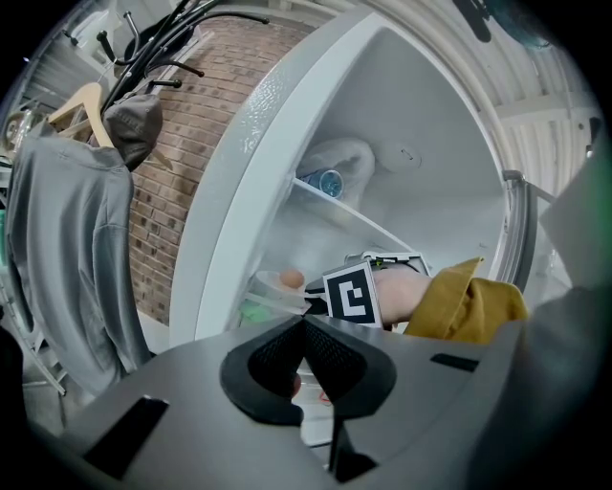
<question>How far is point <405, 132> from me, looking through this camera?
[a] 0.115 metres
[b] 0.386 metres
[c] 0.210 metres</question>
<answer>[c]</answer>
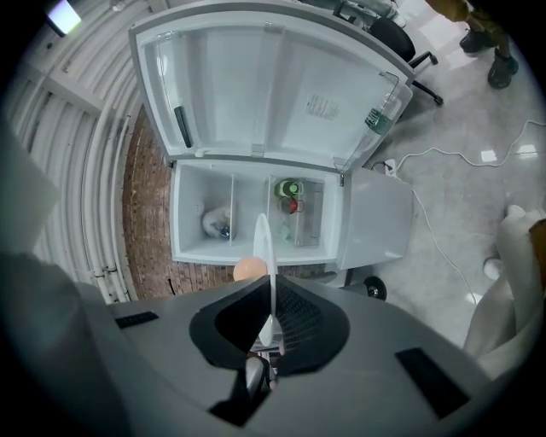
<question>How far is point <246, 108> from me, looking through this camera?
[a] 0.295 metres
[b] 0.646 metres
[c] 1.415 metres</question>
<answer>[a]</answer>
